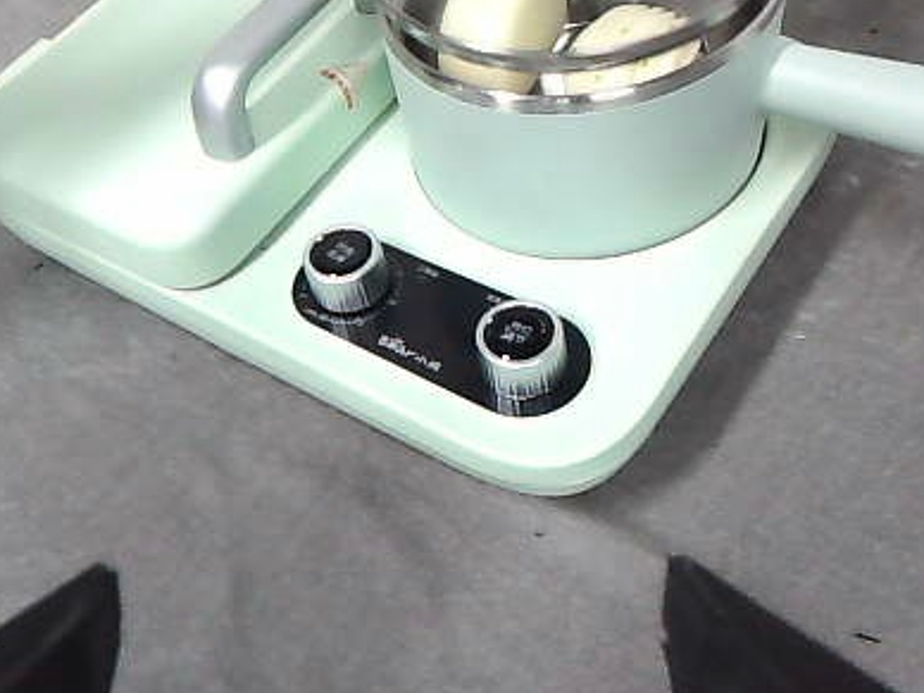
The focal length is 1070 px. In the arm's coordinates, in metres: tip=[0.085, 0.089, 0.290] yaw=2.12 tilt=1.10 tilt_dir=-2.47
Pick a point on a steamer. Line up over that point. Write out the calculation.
Steamer: at (582, 155)
Where the gripper would land: below the image
Offset right in the image ≈ 0.038 m
Offset up in the image ≈ 0.253 m
Image right, in the arm's axes = (cos(yaw), sin(yaw)) = (cos(2.12), sin(2.12)) = (-0.522, 0.853)
Image up, in the arm's axes = (-sin(yaw), cos(yaw)) = (-0.853, -0.522)
Move = offset right × image right + offset up × image up = 0.038 × (-0.522, 0.853) + 0.253 × (-0.853, -0.522) = (-0.236, -0.100) m
Target = tip + move = (0.085, 0.089) + (-0.236, -0.100) = (-0.151, -0.011) m
Distance to move = √((-0.236)² + (-0.100)²) = 0.256 m
Lined up before the move (within 0.02 m)? 0.256 ≥ 0.02, so no
